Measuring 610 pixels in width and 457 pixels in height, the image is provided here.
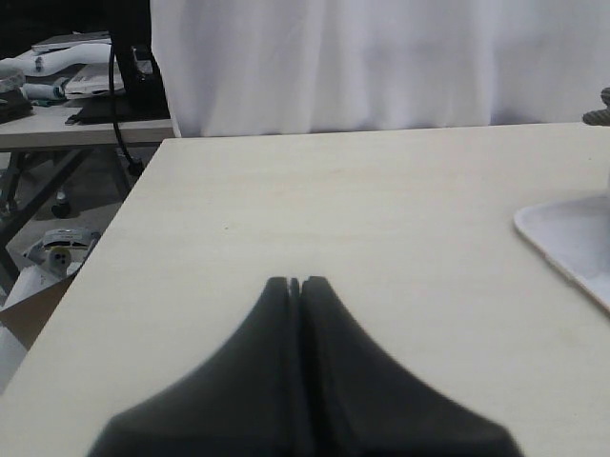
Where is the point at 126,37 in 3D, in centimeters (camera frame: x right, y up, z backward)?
(-27.9, 26.8, -74.8)

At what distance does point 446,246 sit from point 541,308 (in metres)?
0.103

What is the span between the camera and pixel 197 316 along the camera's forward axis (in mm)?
395

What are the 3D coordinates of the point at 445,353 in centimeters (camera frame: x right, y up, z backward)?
(10.4, -10.7, -34.5)

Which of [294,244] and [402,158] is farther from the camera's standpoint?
[402,158]

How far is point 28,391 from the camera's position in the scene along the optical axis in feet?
1.121

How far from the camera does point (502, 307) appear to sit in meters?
0.380

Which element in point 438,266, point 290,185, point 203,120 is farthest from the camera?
point 203,120

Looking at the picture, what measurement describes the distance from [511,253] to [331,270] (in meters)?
0.168

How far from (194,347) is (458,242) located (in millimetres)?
263

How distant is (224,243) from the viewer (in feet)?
1.579

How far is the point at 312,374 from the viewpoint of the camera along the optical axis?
85mm

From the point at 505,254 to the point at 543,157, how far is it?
0.729ft

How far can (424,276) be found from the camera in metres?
0.419

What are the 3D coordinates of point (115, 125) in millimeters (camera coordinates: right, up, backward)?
(-303, 133, -763)

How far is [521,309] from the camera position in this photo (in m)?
0.378

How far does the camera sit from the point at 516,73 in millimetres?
667

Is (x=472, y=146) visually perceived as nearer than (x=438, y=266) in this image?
No

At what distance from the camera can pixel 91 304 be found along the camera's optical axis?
0.418 meters

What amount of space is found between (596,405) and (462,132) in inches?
17.42

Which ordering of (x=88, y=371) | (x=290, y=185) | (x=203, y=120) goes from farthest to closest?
1. (x=203, y=120)
2. (x=290, y=185)
3. (x=88, y=371)

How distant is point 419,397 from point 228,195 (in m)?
0.511

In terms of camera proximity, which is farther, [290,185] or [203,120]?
[203,120]
